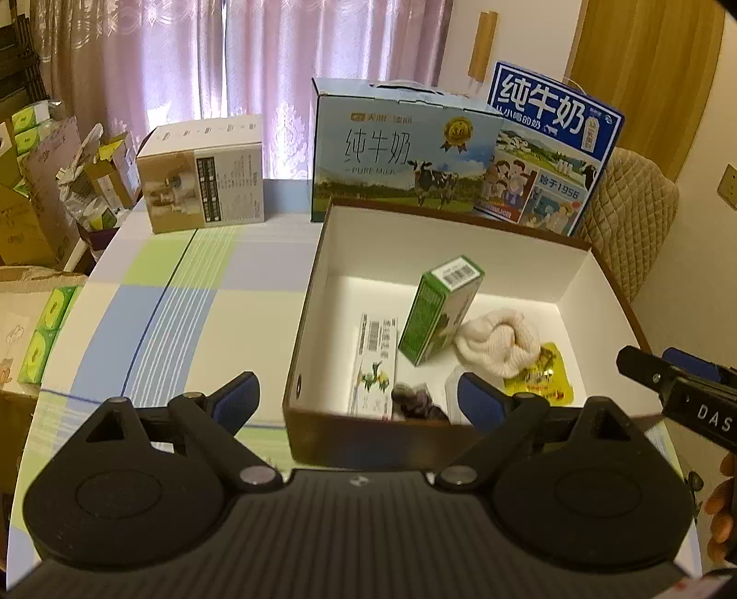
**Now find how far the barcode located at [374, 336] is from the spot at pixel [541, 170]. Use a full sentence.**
The estimated distance from the barcode located at [374, 336] to the spot at pixel [541, 170] is 413 millimeters.

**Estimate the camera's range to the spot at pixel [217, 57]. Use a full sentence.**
The depth of the spot at pixel [217, 57] is 1005 millimeters.

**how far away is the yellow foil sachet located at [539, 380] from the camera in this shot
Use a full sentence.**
By my estimate, the yellow foil sachet located at [539, 380] is 340 millimeters from the camera.

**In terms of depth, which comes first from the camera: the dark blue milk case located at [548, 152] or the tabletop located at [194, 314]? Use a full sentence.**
Weighing the dark blue milk case located at [548, 152] against the tabletop located at [194, 314] for camera distance, the nearer is the tabletop.

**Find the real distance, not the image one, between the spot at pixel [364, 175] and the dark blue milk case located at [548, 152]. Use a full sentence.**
The estimated distance from the dark blue milk case located at [548, 152] to the spot at pixel [364, 175] is 312 millimeters.

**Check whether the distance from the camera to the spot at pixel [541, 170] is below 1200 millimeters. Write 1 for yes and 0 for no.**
1

